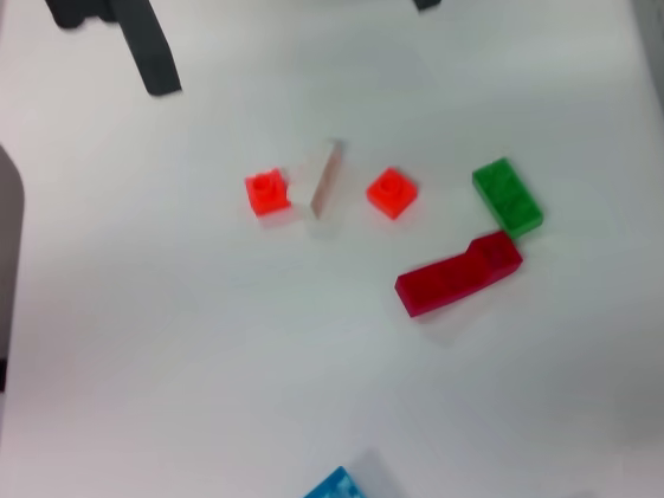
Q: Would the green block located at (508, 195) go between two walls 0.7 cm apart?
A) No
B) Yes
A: A)
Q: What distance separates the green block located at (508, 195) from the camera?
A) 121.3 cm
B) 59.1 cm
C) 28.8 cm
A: C)
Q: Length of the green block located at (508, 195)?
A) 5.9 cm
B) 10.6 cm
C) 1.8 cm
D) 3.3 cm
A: D)
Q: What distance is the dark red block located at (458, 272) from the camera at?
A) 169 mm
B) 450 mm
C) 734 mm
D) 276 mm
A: D)
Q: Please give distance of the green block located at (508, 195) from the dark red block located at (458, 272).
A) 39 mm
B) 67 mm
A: A)
